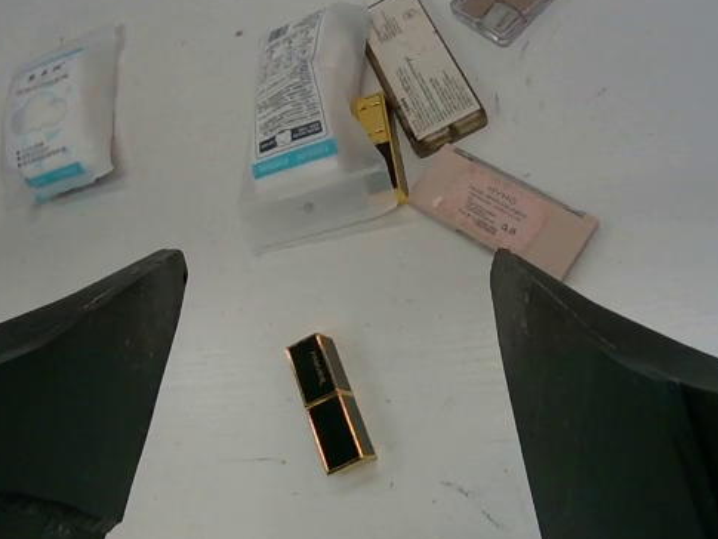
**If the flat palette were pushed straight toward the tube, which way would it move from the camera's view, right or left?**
Left.

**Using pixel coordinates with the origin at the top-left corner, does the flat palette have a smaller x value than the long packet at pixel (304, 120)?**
No.

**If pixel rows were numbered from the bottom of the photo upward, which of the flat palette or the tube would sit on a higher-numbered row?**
The flat palette.

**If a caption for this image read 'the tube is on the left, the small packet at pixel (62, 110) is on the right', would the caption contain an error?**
Yes.

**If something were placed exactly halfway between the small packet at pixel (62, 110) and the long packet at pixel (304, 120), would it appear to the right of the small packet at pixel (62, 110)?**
Yes.

